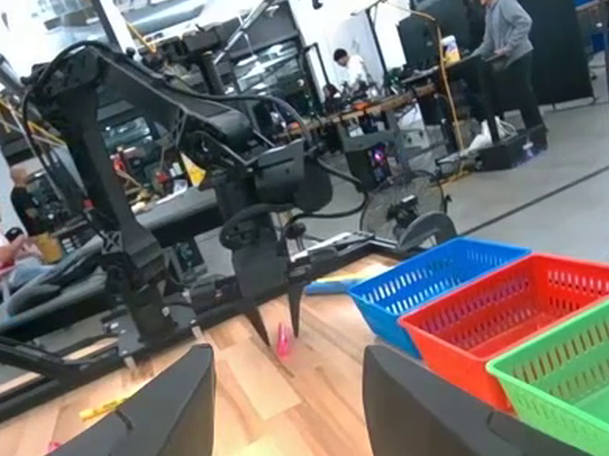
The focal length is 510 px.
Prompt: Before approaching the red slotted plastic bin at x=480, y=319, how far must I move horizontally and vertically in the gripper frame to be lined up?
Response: right: 8.0 in and down: 5.4 in

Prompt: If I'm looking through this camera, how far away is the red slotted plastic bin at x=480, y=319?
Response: 18.0 in

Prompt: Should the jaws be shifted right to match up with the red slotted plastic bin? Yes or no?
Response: yes

